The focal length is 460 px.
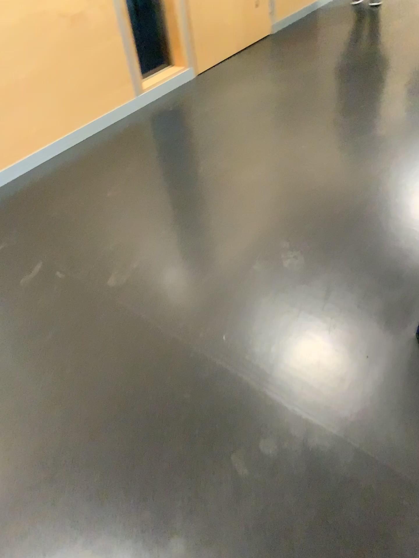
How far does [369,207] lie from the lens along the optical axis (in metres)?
2.10

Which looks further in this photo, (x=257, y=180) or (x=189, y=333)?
(x=257, y=180)

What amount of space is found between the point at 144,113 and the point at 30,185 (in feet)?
3.23

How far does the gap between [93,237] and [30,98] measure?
1017 millimetres

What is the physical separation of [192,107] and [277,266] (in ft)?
5.64

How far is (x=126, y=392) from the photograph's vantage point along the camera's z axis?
1.53 meters

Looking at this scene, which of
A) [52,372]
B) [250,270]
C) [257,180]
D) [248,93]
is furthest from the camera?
[248,93]

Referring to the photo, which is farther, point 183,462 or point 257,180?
point 257,180

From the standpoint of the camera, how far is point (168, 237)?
6.93 ft

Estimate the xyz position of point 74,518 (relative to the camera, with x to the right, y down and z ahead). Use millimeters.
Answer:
(-363, 664, 1251)

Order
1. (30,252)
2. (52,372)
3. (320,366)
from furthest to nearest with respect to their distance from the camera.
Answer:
(30,252), (52,372), (320,366)

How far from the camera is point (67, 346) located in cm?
171

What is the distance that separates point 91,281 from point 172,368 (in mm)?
603

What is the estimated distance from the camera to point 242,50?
3.87 m

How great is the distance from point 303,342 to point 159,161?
4.92 feet

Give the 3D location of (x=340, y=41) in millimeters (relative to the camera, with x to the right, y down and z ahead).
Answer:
(1081, -1900, 3793)

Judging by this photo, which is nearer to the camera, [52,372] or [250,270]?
[52,372]

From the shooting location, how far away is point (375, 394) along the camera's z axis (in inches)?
55.4

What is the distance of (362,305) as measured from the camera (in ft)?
5.51

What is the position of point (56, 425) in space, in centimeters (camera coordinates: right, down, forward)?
(-48, 48, 147)

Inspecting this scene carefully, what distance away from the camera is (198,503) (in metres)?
1.24

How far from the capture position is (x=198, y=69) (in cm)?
348

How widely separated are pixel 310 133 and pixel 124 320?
5.32 feet
